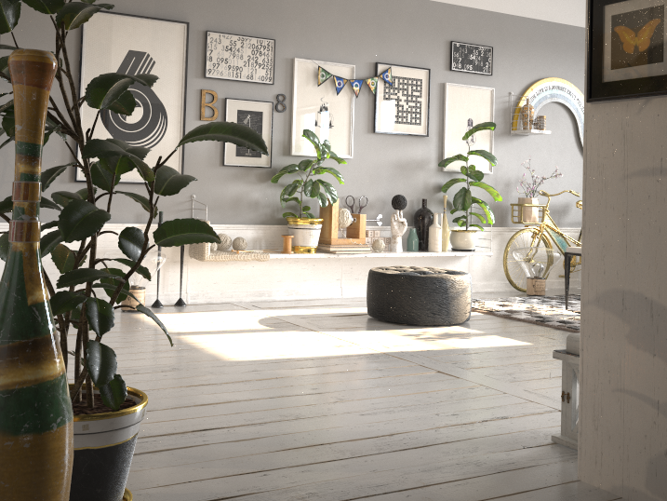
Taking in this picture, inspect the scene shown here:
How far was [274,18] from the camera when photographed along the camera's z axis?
6444 mm

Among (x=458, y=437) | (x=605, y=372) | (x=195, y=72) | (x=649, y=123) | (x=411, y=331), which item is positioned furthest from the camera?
(x=195, y=72)

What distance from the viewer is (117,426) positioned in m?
2.14

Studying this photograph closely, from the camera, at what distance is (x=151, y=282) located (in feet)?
20.0

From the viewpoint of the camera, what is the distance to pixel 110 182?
2.40 meters

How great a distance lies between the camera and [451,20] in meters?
7.37

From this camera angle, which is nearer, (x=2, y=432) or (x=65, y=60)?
(x=2, y=432)

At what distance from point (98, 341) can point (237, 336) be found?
2.84 meters

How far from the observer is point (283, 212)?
662 cm

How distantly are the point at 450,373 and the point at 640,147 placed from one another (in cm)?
196

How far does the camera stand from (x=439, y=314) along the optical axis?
557 cm

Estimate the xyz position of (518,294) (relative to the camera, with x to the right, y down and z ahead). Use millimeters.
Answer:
(1674, 390, 7629)

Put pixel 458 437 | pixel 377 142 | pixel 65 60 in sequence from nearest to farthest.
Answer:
pixel 65 60, pixel 458 437, pixel 377 142

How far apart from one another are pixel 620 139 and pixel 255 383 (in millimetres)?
2009

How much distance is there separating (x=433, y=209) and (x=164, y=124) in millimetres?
2624

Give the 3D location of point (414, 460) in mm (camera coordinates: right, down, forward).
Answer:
(264, 684, 2816)

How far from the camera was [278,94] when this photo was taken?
6.51 metres

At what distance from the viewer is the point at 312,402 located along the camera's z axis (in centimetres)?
349

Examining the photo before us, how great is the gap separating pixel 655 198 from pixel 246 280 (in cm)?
440

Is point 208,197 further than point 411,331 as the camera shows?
Yes

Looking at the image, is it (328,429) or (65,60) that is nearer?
(65,60)

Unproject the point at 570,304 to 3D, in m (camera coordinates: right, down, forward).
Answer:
(1.93, 0.43, 6.90)

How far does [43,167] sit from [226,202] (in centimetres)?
141
